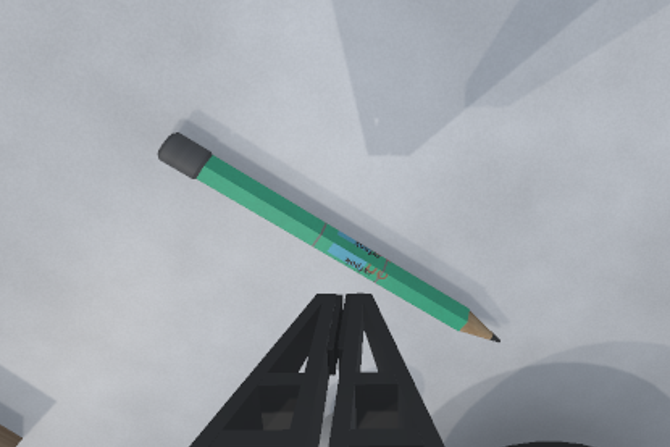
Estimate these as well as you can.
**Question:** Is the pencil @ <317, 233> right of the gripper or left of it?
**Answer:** left

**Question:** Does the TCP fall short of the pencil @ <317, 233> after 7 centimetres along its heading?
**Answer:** no

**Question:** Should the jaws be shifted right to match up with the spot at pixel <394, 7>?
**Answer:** yes

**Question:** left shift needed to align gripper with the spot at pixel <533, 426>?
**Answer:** no

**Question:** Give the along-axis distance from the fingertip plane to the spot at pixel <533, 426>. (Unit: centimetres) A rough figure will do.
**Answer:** 5 centimetres

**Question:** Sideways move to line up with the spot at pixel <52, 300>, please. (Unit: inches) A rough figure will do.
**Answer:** 4 inches to the left

